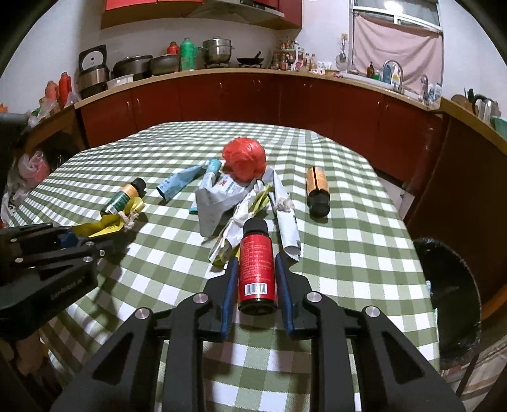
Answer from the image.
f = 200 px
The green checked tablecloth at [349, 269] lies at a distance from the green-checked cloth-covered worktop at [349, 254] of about 0.7 inches.
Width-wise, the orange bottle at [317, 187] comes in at 0.9 inches.
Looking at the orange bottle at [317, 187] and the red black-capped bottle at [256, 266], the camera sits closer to the red black-capped bottle.
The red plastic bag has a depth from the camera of 8.2 inches.
